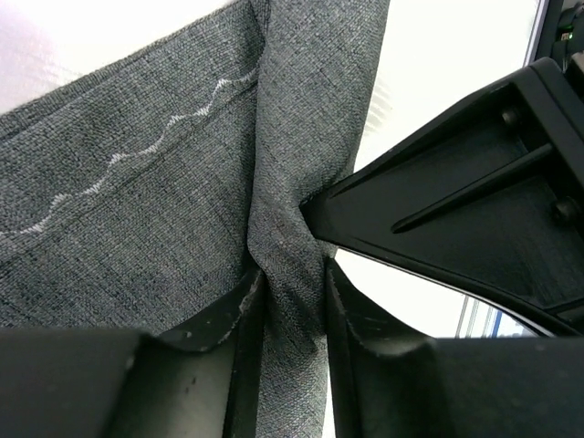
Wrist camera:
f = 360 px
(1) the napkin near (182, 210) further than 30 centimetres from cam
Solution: no
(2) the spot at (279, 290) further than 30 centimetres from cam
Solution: no
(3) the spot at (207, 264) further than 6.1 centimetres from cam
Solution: yes
